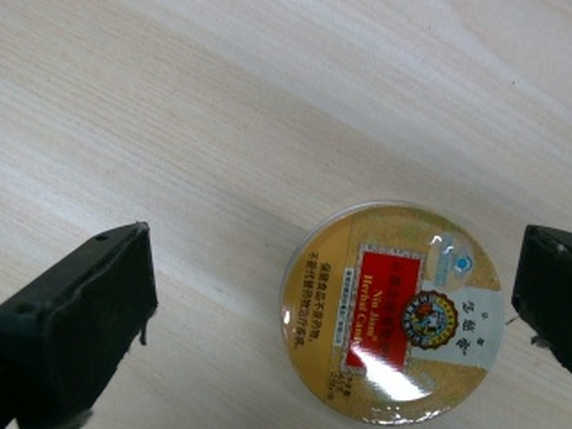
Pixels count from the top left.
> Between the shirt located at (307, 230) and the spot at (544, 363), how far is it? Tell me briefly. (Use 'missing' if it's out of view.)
missing
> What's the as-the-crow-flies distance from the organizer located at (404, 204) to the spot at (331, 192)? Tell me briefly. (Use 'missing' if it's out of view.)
missing
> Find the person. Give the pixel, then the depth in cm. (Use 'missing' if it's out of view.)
missing
